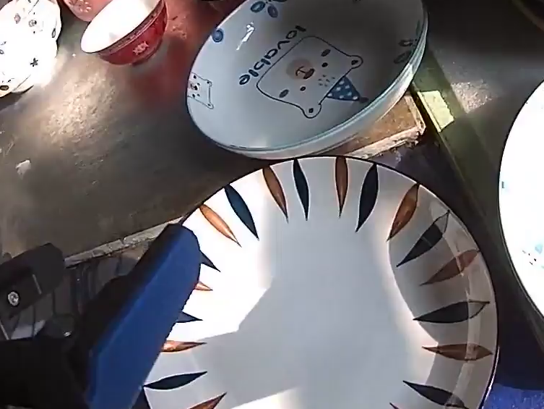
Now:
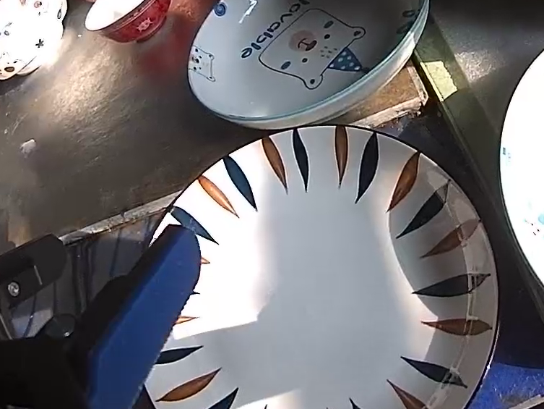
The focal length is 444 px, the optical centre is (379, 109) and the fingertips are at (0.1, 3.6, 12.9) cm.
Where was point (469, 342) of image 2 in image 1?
[470, 367]
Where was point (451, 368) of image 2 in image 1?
[453, 392]
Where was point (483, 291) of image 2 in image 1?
[483, 318]
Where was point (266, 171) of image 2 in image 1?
[266, 200]
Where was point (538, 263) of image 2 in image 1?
[535, 291]
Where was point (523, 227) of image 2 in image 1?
[520, 257]
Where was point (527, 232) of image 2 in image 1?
[524, 262]
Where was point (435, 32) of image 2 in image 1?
[431, 62]
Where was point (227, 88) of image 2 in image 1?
[226, 116]
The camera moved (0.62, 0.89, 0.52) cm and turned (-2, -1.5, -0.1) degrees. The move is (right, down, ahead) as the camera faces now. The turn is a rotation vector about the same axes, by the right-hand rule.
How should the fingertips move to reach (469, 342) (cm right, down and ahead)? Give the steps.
Same point in image 1: (470, 367)
Lens distortion: too large to triangulate
Estimated depth: about 17.5 cm
Right of the camera: about 4.0 cm
Down from the camera: about 10.3 cm
Offset = (right, down, depth) - fingertips = (4.0, 10.3, 17.5) - (0.1, 3.6, 12.9) = (3.9, 6.7, 4.6) cm
Would closing now pinch that exact spot? no
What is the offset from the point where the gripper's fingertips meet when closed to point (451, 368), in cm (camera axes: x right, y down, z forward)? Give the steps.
Same point in image 1: (453, 392)
Lens distortion: too large to triangulate
Estimated depth: about 17.2 cm
Right of the camera: about 3.2 cm
Down from the camera: about 11.6 cm
Offset = (right, down, depth) - fingertips = (3.2, 11.6, 17.2) - (0.1, 3.6, 12.9) = (3.1, 8.0, 4.3) cm
Would closing now pinch that exact spot? no
